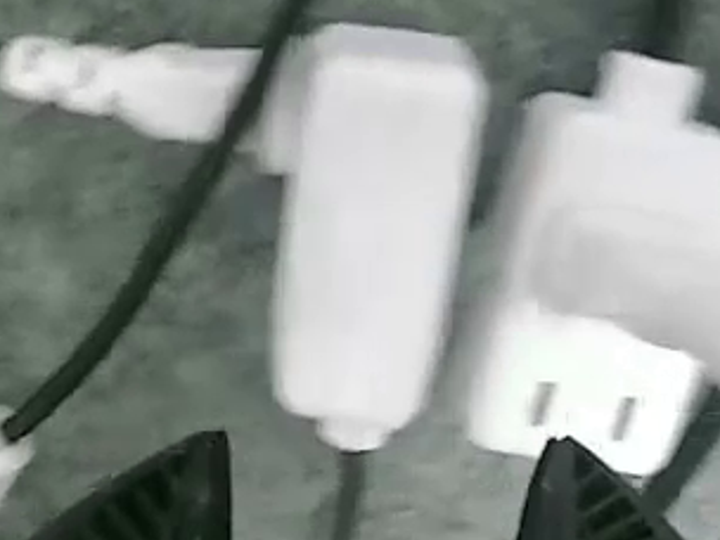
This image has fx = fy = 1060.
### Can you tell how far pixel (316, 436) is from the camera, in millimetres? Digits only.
174

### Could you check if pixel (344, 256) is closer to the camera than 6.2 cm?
nope

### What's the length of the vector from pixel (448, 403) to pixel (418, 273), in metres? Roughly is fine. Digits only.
0.05

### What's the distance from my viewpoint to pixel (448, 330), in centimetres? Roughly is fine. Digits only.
17

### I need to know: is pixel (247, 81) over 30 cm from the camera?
nope

